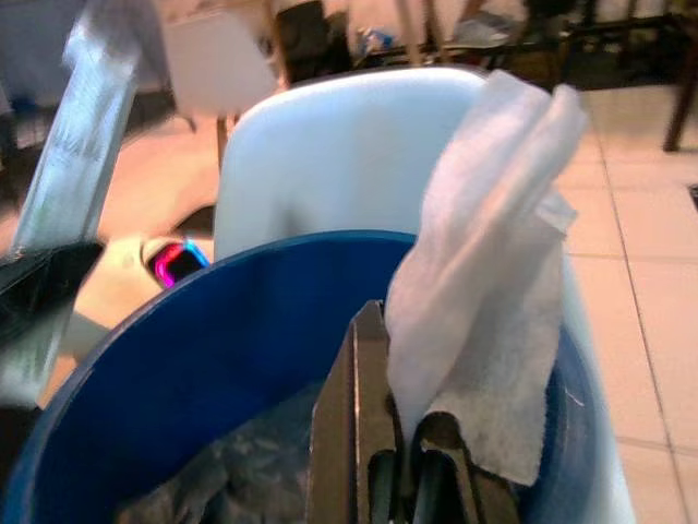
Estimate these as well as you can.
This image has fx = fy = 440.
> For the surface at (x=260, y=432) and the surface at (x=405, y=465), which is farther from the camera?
The surface at (x=260, y=432)
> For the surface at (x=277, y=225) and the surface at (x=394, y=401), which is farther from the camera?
The surface at (x=277, y=225)
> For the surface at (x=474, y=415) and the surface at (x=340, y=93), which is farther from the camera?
The surface at (x=340, y=93)
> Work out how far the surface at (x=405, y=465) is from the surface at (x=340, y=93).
39.1 centimeters
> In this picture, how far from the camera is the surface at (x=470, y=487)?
6.0 centimeters
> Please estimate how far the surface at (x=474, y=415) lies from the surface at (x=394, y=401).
1.3 centimeters
